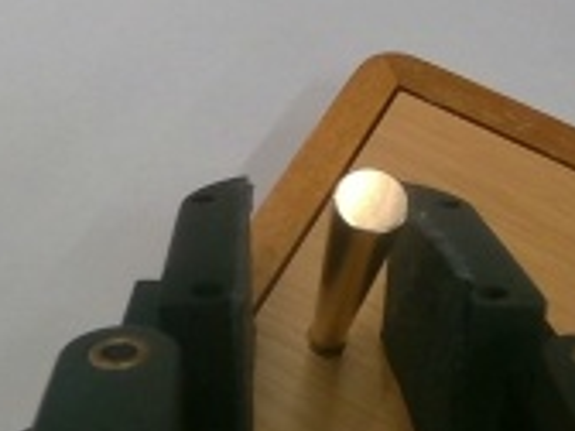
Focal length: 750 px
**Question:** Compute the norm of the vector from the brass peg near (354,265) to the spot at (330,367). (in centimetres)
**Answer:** 2.2 centimetres

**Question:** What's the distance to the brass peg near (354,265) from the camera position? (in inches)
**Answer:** 3.3 inches

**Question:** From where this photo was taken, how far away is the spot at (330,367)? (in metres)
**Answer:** 0.099 metres

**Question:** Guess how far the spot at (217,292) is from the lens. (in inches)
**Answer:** 3.2 inches

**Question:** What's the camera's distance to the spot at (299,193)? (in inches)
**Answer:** 5.0 inches

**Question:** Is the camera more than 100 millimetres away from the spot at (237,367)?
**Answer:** no

